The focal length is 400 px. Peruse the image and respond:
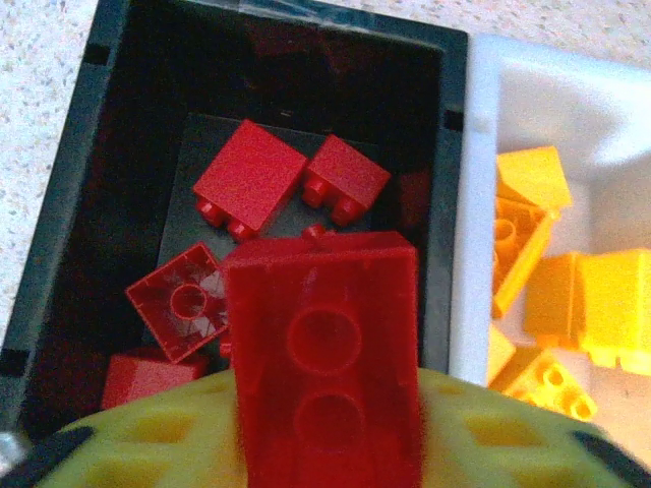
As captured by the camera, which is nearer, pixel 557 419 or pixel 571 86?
pixel 557 419

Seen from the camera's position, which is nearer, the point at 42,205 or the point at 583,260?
the point at 42,205

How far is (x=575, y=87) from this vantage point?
144 mm

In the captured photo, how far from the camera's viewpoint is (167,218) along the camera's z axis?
18.6 cm

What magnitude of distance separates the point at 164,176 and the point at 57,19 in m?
0.109

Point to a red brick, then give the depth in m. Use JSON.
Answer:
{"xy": [323, 356], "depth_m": 0.066}

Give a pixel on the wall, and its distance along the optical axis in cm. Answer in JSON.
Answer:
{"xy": [449, 203], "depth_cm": 12.4}

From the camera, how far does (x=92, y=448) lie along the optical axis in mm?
58

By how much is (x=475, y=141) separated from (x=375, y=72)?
0.154ft

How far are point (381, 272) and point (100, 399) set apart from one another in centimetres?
12.9

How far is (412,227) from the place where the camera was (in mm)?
136

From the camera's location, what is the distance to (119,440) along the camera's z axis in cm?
6.1

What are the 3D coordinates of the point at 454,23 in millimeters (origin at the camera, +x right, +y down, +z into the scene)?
(75, -128, 229)

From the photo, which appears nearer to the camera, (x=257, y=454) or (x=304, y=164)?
(x=257, y=454)

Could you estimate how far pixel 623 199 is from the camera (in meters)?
0.195

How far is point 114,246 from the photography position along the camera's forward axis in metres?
0.137

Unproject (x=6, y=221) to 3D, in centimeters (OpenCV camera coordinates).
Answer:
(-14.6, -1.0, 18.0)

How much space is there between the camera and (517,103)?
15.5cm

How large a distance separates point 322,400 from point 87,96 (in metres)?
0.109
